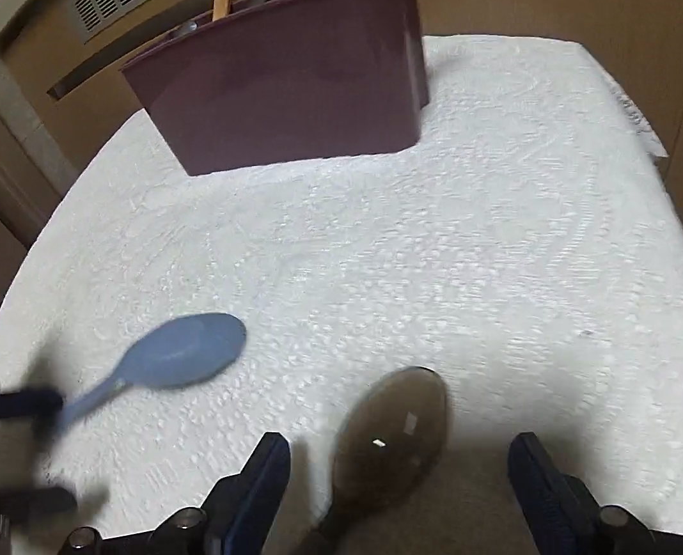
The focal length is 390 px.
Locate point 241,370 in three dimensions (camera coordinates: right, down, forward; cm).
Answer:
(-4.2, 3.7, 15.5)

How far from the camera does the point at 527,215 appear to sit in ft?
0.536

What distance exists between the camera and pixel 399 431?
10.9 cm

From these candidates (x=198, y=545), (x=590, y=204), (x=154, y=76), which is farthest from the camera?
(x=154, y=76)

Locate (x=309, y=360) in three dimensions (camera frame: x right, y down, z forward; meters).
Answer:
(-0.012, 0.032, 0.149)

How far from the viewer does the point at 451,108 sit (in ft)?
0.775

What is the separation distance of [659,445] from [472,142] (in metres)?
0.180

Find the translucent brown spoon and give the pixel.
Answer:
[380, 449]

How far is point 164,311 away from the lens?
0.634 feet

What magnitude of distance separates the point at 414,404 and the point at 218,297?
11.3 cm

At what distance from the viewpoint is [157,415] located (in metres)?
0.155

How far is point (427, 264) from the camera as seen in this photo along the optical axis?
16.1cm

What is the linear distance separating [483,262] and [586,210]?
61mm

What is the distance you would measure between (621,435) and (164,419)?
17.9cm

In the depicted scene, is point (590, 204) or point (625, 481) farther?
point (590, 204)

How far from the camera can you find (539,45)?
28.9cm

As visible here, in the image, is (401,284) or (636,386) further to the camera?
(401,284)

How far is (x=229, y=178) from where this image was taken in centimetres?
25.3
